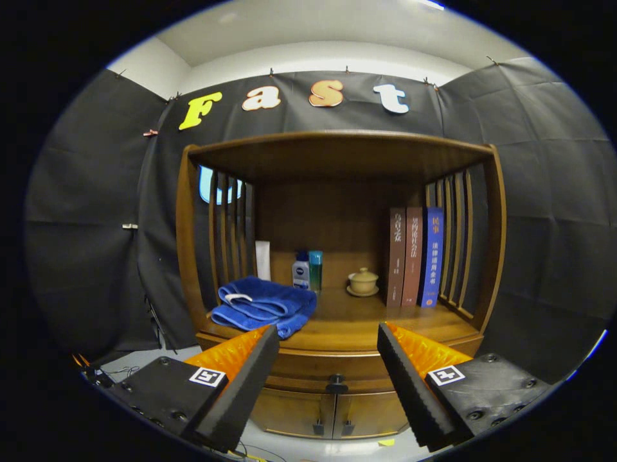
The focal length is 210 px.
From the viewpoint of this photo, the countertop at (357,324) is 36.4 cm away.
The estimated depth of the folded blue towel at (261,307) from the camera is 36.2 cm.
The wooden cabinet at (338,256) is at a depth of 62.2 cm.
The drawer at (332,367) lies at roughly 26.5 cm from the camera.
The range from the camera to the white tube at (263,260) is 57.6 cm.
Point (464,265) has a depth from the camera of 32.9 cm.
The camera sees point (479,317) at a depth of 24.9 cm.
